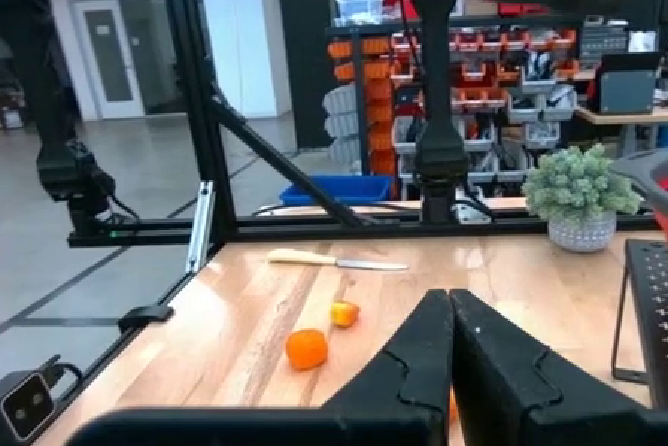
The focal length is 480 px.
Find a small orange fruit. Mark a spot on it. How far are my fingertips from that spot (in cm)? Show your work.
Where the fingertips would meet: pixel (445, 307), depth ≈ 10.9 cm
Small orange fruit: pixel (304, 348), depth ≈ 48.2 cm
Forward = object depth - fingertip depth = 48.2 - 10.9 = 37.3 cm
Right of the fingertips ≈ -10.5 cm
Down from the fingertips ≈ 10.4 cm
Distance = √(forward² + right² + down²) = √(37.3² + (-10.5)² + 10.4²) = 40.1 cm
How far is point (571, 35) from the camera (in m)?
2.169
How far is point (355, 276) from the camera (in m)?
0.672
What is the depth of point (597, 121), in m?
2.148
